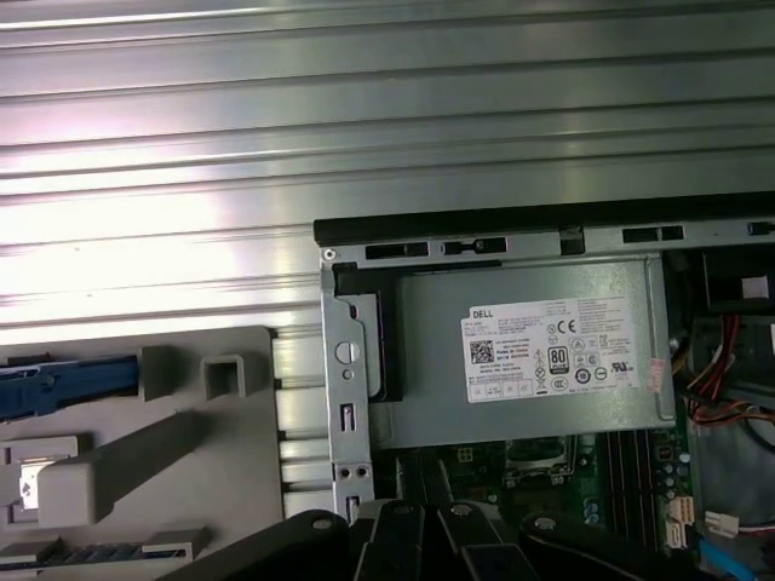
1. After img = np.fliplr(img), which side of the disk is the power supply on, right or left?
left
2. If a robot used the power supply's position as its estimate of where the disk is, which way would that estimate be off in the image, left or right?
right
